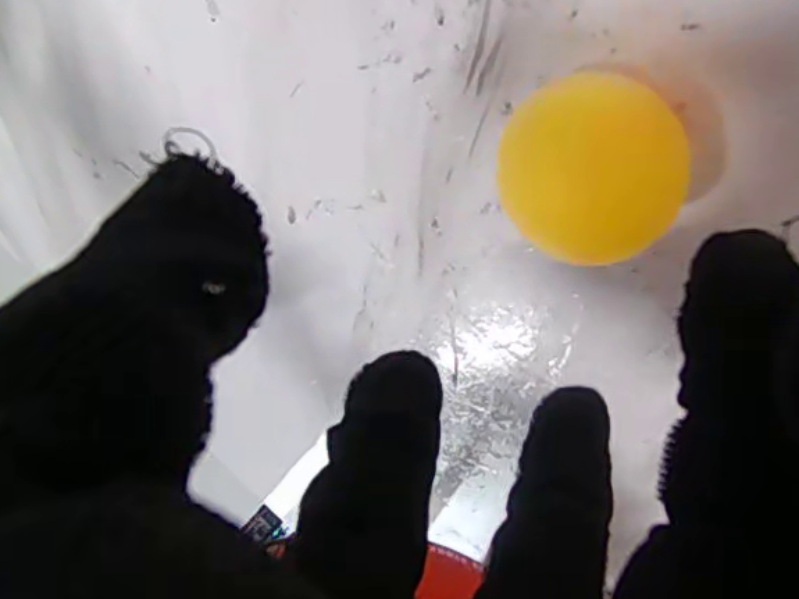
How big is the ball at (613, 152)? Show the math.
Actual span: about 3.7 cm
Edge pixels: (517, 225), (670, 110)
Span in the image = sqrt((670 - 517)^2 + (225 - 110)^2) = 191 px
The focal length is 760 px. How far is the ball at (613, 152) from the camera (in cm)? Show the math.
Distance = focal length * actual span / span in the image = 760 * 3.7 / 191 = 14.7 cm
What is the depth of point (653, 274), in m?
0.20
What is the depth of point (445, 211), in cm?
23.7
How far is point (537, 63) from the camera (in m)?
0.17
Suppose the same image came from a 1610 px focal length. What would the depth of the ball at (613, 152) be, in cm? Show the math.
Distance = focal length * actual span / span in the image = 1610 * 3.7 / 191 = 31.2 cm
